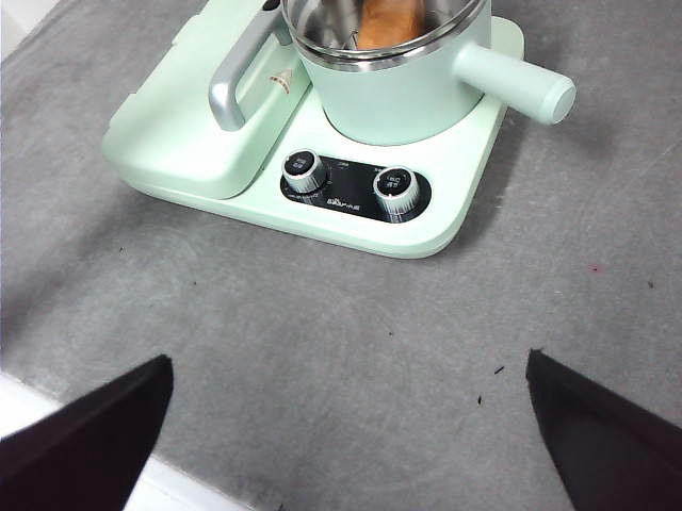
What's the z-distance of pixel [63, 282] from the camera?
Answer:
approx. 0.509 m
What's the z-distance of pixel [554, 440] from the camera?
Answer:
approx. 0.108 m
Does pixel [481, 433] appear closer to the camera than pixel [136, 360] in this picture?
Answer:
yes
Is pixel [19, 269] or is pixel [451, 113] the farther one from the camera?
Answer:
pixel [19, 269]
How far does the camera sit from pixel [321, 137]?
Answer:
approx. 0.436 m
